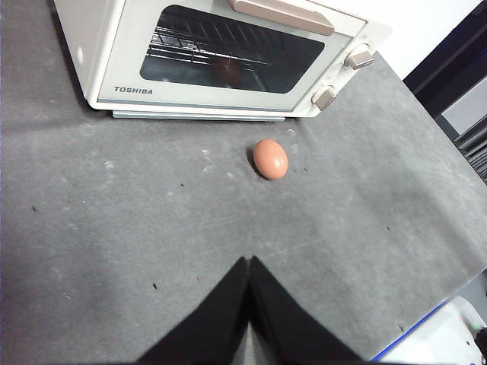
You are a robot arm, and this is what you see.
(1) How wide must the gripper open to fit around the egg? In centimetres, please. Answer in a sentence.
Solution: The width across the egg works out to 4.8 cm.
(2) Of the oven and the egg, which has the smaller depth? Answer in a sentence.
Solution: Checking the oven against the egg, the one with less depth is the oven.
